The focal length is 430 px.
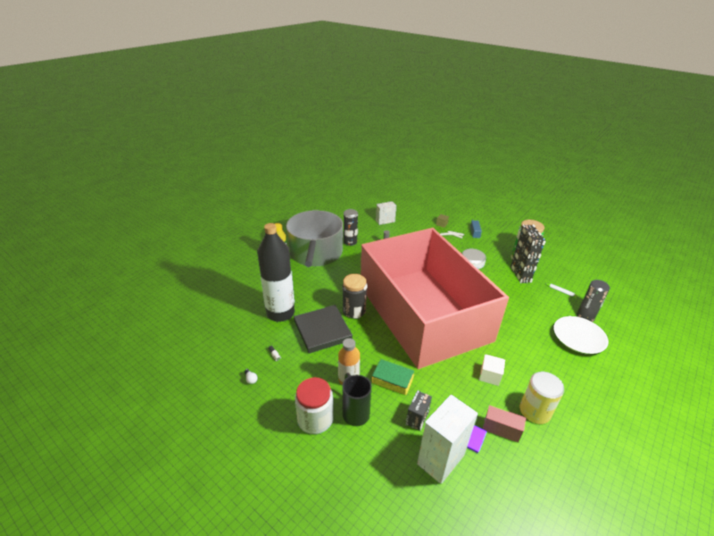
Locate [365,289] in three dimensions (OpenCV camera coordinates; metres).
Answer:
(0.025, 0.065, 1.262)

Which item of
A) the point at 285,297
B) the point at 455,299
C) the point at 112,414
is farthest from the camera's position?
the point at 455,299

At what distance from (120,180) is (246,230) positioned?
79.9cm

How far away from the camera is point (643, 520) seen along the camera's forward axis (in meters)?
0.862

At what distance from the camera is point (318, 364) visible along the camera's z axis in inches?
45.85

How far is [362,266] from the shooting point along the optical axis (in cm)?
136.8

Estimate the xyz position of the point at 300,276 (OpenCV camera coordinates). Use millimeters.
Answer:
(-195, 29, 1472)

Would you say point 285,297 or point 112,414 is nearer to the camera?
point 112,414

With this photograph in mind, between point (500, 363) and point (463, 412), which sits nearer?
point (463, 412)

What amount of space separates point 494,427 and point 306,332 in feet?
1.811

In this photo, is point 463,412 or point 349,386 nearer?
point 463,412

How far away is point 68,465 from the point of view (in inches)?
36.59

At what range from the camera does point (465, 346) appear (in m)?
1.192

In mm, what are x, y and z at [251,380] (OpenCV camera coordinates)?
(-271, 287, 1095)

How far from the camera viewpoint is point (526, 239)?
141.3 centimetres

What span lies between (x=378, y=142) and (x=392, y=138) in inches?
4.43

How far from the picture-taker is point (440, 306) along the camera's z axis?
4.452 feet

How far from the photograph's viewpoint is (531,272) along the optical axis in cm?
143.8

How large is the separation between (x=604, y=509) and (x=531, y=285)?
0.730 m

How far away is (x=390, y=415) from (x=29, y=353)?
3.282 ft

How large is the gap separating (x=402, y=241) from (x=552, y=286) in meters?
0.534

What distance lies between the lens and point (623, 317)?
1.337 meters

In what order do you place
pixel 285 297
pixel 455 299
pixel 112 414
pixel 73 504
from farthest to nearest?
pixel 455 299 > pixel 285 297 > pixel 112 414 > pixel 73 504
